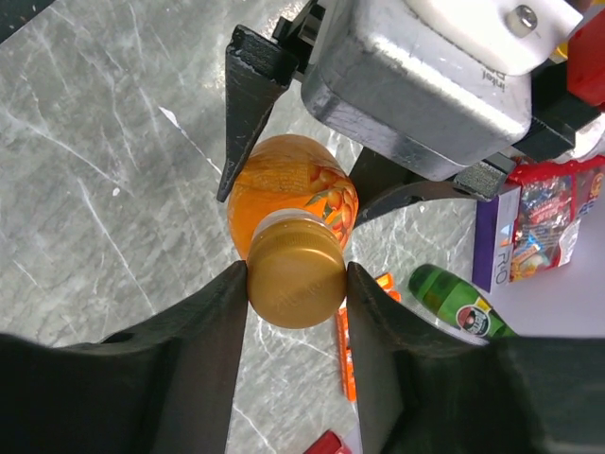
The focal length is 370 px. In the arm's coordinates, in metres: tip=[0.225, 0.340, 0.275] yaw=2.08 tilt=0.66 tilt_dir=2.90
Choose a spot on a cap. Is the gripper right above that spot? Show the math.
Cap: at (297, 271)
Spot straight below the gripper: (296, 271)
Error right in the picture ~ -0.004 m
Error up in the picture ~ 0.006 m
Picture right, in the arm's axes = (cos(yaw), sin(yaw)) = (cos(2.08), sin(2.08)) = (-0.487, 0.873)
Picture up, in the arm's axes = (-sin(yaw), cos(yaw)) = (-0.873, -0.487)
Move = error right * picture right + error up * picture up = -0.004 * (-0.487, 0.873) + 0.006 * (-0.873, -0.487) = (-0.003, -0.006) m
Goal = tip + move = (0.225, 0.340) + (-0.003, -0.006) = (0.222, 0.334) m
Distance to move = sqrt((-0.003)**2 + (-0.006)**2) = 0.007 m
Lined up (within 0.02 m)? 0.007 < 0.02, so yes
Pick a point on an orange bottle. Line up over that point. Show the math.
Orange bottle: at (293, 200)
Spot straight below the gripper: (296, 271)
Error right in the picture ~ 0.009 m
Error up in the picture ~ 0.022 m
Picture right, in the arm's axes = (cos(yaw), sin(yaw)) = (cos(2.08), sin(2.08)) = (-0.487, 0.873)
Picture up, in the arm's axes = (-sin(yaw), cos(yaw)) = (-0.873, -0.487)
Move = error right * picture right + error up * picture up = 0.009 * (-0.487, 0.873) + 0.022 * (-0.873, -0.487) = (-0.024, -0.003) m
Goal = tip + move = (0.225, 0.340) + (-0.024, -0.003) = (0.201, 0.337) m
Distance to move = sqrt((-0.024)**2 + (-0.003)**2) = 0.024 m
Lined up before the move (within 0.02 m)? 0.024 >= 0.02, so no
